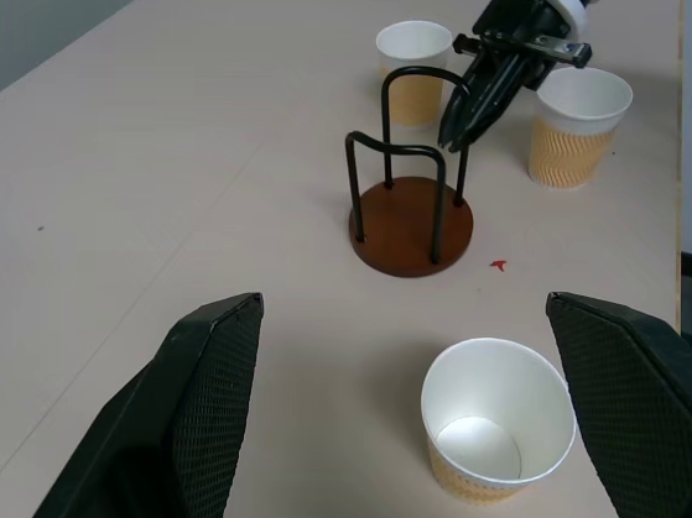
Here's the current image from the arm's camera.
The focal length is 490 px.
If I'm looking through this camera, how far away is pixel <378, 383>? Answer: About 0.329 m.
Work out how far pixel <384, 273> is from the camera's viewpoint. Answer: About 0.387 m.
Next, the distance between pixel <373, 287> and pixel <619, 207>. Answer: About 0.223 m.
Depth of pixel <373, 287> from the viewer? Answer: About 0.381 m.
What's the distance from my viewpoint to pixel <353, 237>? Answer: About 0.405 m.
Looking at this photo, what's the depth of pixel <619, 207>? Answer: About 0.409 m.
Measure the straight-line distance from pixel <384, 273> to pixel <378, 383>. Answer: About 0.094 m.
